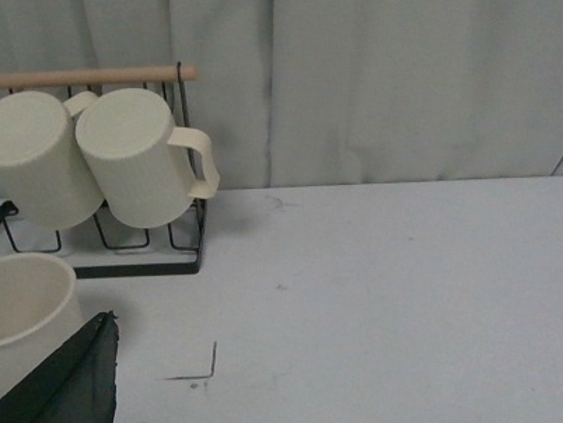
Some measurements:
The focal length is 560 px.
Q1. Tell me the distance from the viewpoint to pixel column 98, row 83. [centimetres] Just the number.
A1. 47.4

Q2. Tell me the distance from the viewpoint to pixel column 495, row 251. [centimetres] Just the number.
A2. 54.2

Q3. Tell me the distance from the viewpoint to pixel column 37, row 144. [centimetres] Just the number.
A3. 41.2

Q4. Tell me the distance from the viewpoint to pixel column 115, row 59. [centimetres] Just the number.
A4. 52.8

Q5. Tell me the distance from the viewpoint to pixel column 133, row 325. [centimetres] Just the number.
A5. 46.5

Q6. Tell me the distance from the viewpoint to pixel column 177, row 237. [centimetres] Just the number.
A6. 55.3

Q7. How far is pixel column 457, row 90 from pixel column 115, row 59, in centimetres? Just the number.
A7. 34.2

